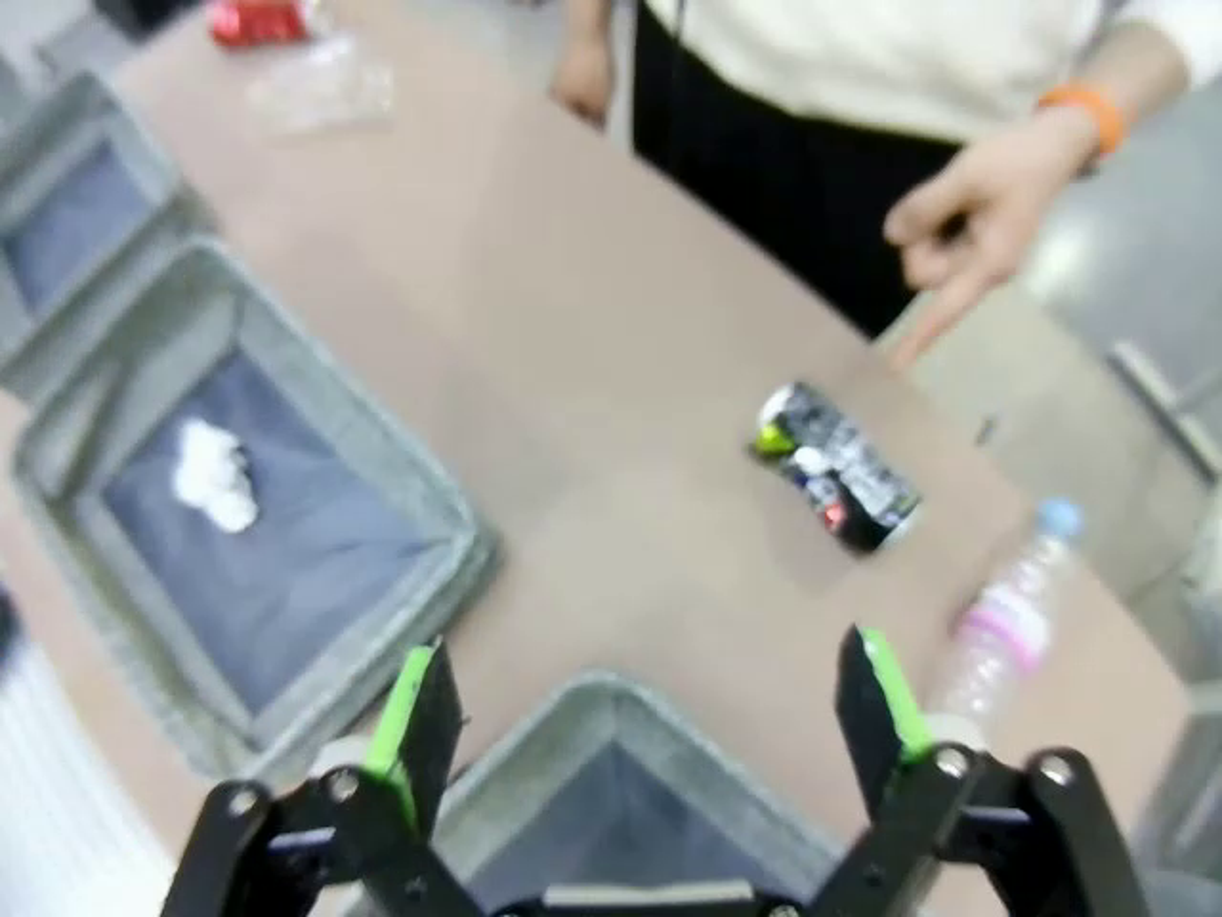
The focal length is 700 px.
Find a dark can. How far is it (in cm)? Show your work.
Location: (839, 480)
Edges: (766, 400), (894, 531)
Apparent span = √((894 - 766)² + (531 - 400)²) = 183 px
Actual span ≈ 10.8 cm
Distance = focal length · actual span / apparent span = 700 · 10.8 / 183 = 41.3 cm
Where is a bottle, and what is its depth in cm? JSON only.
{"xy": [997, 627], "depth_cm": 36.5}
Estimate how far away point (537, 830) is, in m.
0.360
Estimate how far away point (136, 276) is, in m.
0.427
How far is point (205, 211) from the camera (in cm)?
46.7
